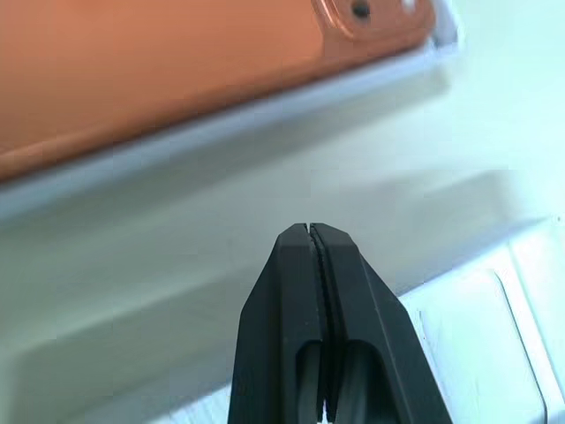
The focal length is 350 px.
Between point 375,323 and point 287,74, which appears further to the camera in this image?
point 287,74

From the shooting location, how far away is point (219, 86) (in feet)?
0.313

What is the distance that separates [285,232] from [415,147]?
76 millimetres

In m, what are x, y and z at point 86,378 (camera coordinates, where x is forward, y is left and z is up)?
(0.099, 0.055, -0.048)

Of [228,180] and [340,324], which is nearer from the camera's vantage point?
[340,324]

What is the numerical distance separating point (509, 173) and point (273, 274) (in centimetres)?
12.2

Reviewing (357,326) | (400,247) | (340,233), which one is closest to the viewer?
(357,326)

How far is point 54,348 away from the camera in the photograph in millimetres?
98

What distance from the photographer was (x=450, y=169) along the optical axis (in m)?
0.135

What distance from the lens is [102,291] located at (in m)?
0.103

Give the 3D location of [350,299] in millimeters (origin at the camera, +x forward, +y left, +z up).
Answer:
(65, -14, -17)

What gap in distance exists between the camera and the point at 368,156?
0.128 meters

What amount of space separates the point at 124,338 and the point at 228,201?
0.170 ft

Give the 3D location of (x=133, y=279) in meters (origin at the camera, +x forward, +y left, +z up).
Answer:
(0.105, 0.044, -0.021)

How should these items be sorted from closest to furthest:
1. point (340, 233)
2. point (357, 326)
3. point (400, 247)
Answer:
point (357, 326)
point (340, 233)
point (400, 247)

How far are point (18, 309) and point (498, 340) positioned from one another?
0.474 feet

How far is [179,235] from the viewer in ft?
0.360

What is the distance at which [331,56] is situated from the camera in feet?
0.346

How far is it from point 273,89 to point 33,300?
9.2 cm

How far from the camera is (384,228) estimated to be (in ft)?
0.406

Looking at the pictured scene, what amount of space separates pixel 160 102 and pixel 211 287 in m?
0.057

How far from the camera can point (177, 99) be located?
9.2cm
